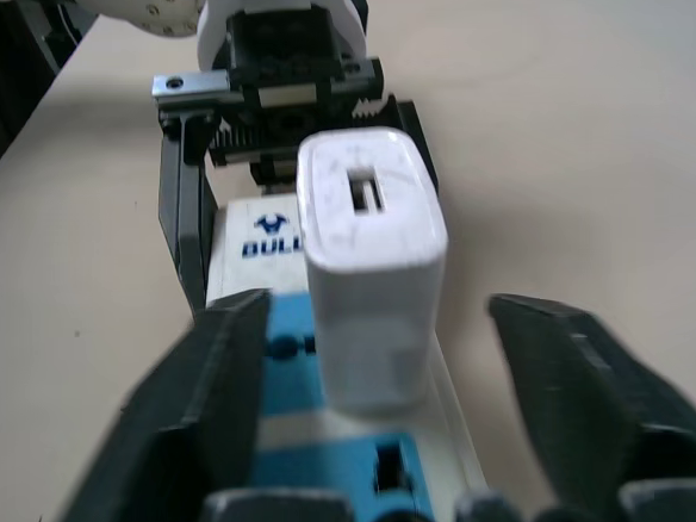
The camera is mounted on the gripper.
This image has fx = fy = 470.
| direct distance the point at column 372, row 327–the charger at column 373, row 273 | 13 mm. |
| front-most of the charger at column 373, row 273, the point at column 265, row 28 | The charger at column 373, row 273. |
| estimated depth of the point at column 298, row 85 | 149 mm. |
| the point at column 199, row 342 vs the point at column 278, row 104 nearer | The point at column 199, row 342. |
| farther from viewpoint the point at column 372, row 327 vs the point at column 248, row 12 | The point at column 248, row 12. |
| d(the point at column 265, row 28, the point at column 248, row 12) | 10 mm. |
